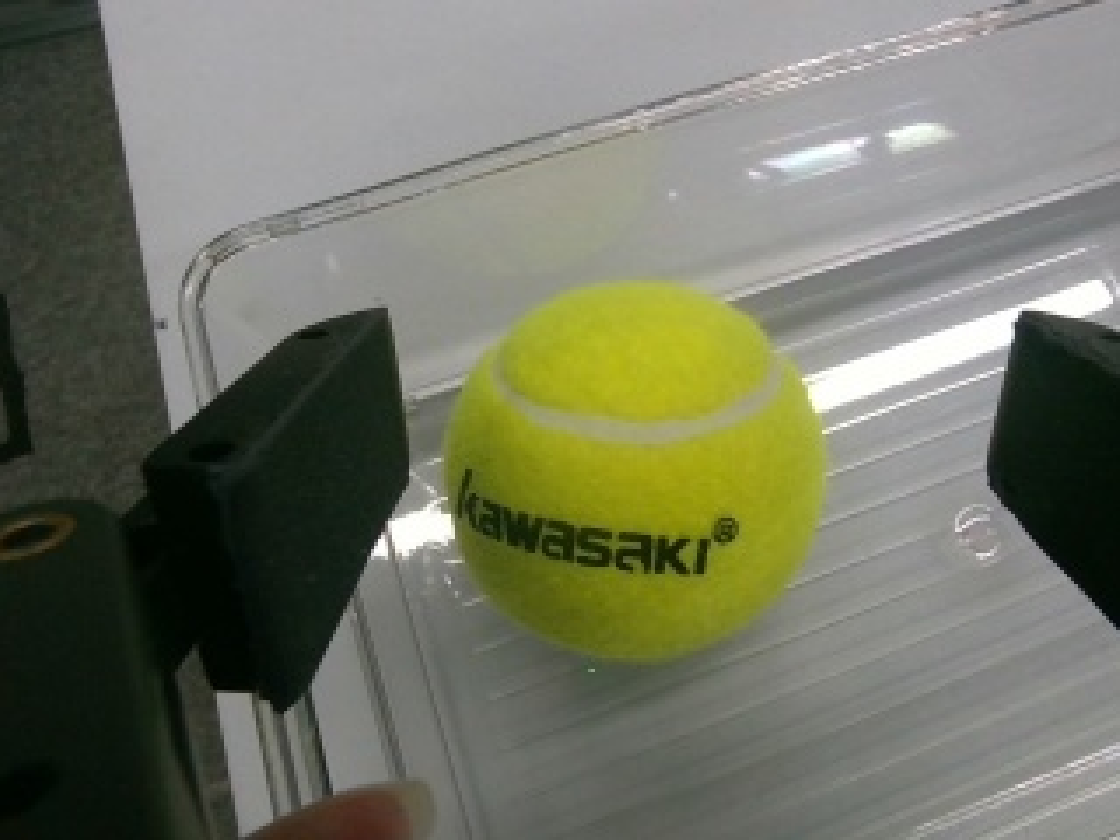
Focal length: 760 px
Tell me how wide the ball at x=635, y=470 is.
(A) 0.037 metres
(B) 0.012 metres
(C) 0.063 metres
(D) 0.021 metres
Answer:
C
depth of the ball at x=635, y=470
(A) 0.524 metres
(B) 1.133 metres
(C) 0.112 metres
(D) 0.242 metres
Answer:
C
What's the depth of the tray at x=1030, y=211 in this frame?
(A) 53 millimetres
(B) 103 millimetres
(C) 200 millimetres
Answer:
C
